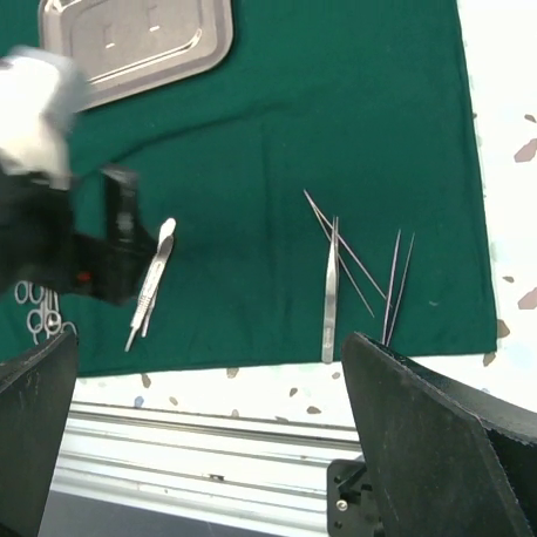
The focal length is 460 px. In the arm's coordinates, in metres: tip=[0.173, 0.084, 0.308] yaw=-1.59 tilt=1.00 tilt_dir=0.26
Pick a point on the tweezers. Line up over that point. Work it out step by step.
Tweezers: at (333, 264)
Spot straight below the gripper: (344, 328)
Error right in the picture: about -0.006 m
Error up in the picture: about 0.058 m
Picture right, in the arm's axes = (cos(yaw), sin(yaw)) = (cos(-1.59), sin(-1.59)) = (-0.019, -1.000)
Picture up, in the arm's axes = (-sin(yaw), cos(yaw)) = (1.000, -0.019)
Move = error right * picture right + error up * picture up = -0.006 * (-0.019, -1.000) + 0.058 * (1.000, -0.019) = (0.058, 0.005) m
New position = tip + move = (0.173, 0.084) + (0.058, 0.005) = (0.231, 0.089) m
Length of the move = sqrt(0.058^2 + 0.005^2) = 0.058 m
Lined up before the move (within 0.02 m)? 0.058 >= 0.02, so no
